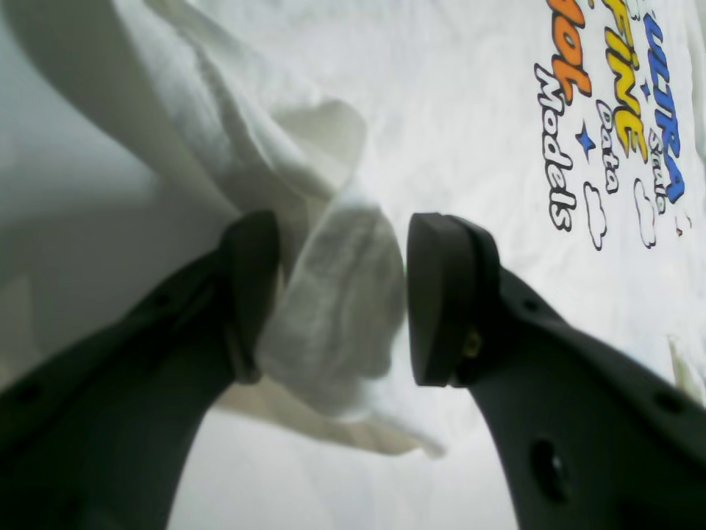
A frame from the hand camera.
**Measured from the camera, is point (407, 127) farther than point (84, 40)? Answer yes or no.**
yes

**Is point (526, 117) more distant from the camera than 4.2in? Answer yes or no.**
yes

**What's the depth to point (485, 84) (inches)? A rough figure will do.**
8

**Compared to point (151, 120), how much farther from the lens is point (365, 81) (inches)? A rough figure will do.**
2

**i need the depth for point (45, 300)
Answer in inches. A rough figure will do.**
4

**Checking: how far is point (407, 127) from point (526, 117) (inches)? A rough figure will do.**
4

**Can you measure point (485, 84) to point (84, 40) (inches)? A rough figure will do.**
7

